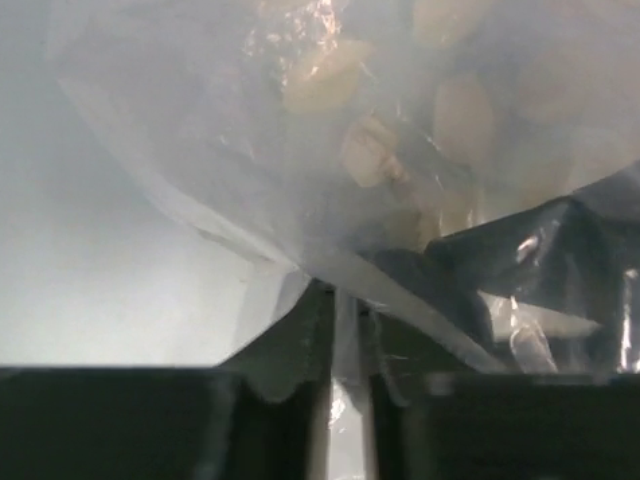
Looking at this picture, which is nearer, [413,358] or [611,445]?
[611,445]

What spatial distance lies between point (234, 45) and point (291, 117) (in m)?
0.02

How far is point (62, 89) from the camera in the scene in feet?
0.39

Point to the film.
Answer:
[455, 118]

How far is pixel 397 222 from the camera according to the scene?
15.7 cm

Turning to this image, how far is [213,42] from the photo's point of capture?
0.13 meters

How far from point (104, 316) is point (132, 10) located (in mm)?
83

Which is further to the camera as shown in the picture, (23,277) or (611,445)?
(23,277)

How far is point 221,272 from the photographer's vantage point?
16.1 centimetres

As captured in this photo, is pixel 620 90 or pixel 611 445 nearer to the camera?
pixel 611 445

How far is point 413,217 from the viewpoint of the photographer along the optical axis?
15.9cm

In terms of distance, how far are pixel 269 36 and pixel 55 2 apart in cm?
5.0

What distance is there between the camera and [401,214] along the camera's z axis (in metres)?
0.16

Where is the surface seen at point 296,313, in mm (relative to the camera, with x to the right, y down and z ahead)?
(-5, 15, 110)

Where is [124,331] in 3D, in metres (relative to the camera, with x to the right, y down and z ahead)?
(-0.057, 0.027, 0.158)

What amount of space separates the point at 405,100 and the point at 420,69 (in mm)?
10

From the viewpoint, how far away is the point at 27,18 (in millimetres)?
107

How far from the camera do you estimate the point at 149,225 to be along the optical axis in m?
0.14
